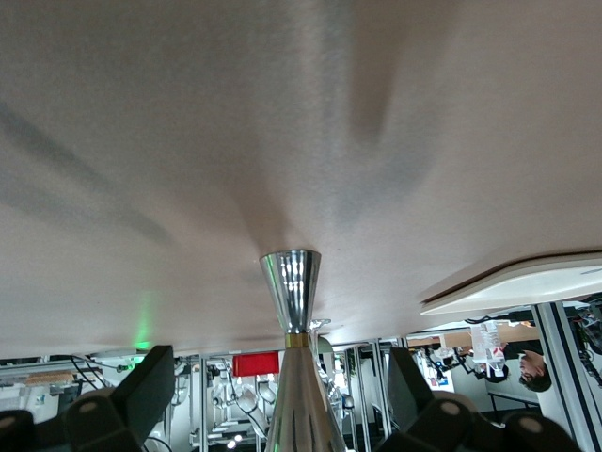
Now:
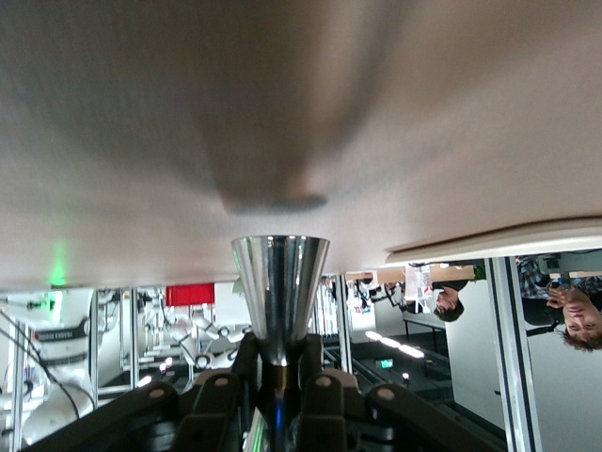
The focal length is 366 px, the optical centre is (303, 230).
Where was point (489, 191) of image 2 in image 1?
[427, 235]
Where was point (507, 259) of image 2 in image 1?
[553, 305]
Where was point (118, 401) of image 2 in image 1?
on the gripper
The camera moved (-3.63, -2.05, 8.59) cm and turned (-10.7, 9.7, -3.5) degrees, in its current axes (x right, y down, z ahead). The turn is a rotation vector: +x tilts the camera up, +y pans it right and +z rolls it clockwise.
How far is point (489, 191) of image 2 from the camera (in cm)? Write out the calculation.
Same point in image 1: (427, 235)
Lens distortion: small
Without the rotation = (427, 235) rotated by (10.7, -9.7, 3.5) degrees = (364, 173)
Disparity in x = 364 - 489 = -125 px
Pixels from centre = 364 - 303 = 61 px
Depth = (focal length * move right - pixels from centre * move ahead) / disparity = (366 * (-3.63) - 61 * 8.59) / (-125) = (-1328.58 - 523.99) / (-125) = -1852.57 / (-125) = 14.8 cm
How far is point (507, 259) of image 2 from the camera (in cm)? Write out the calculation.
Same point in image 1: (553, 305)
Lens distortion: small
Without the rotation = (553, 305) rotated by (10.7, -9.7, 3.5) degrees = (464, 244)
Disparity in x = 464 - 507 = -43 px
Pixels from centre = 464 - 303 = 161 px
Depth = (focal length * move right - pixels from centre * move ahead) / disparity = (366 * (-3.63) - 161 * 8.59) / (-43) = (-1328.58 - 1382.99) / (-43) = -2711.57 / (-43) = 63.1 cm
